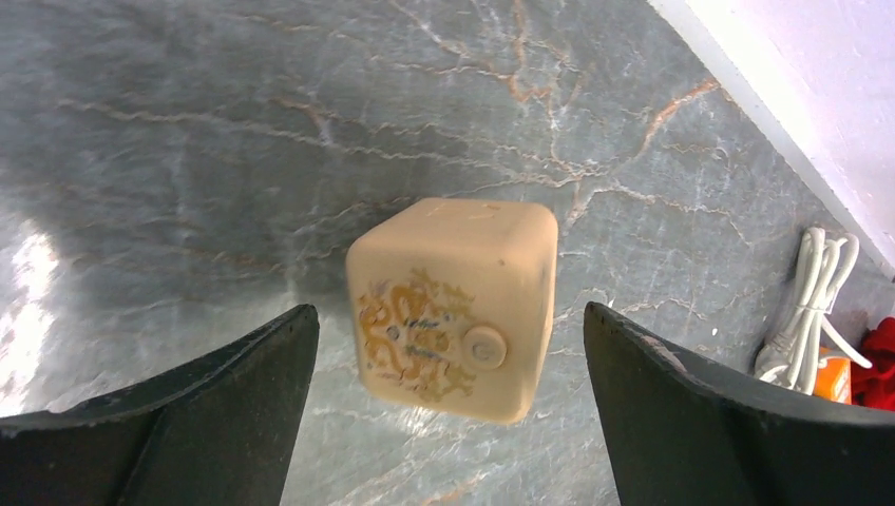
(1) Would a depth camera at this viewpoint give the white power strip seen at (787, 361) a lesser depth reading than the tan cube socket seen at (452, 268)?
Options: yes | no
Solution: no
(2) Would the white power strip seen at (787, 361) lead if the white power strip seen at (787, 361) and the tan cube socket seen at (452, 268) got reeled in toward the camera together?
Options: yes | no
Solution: no
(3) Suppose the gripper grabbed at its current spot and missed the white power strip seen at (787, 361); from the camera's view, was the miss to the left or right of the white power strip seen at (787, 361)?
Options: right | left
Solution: left
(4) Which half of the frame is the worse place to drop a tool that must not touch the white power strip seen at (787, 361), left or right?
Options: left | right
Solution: right
